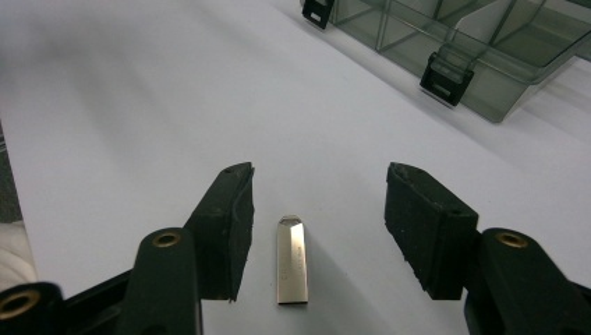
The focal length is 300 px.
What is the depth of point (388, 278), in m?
0.13
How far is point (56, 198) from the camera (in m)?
0.15
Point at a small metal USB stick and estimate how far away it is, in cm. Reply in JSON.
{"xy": [292, 258], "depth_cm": 13.2}
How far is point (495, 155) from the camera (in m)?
0.17
